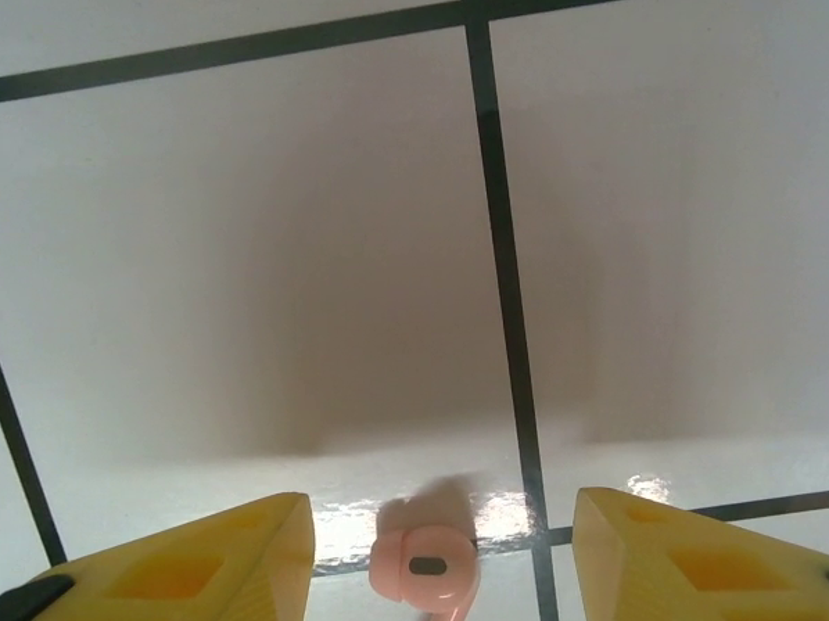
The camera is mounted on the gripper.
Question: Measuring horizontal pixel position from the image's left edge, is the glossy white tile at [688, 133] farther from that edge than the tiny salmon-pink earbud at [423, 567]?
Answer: Yes

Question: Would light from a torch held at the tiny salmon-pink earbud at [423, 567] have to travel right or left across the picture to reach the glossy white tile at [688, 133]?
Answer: Right

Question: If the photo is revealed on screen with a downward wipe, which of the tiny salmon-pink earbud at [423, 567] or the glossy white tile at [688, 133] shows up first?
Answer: The glossy white tile

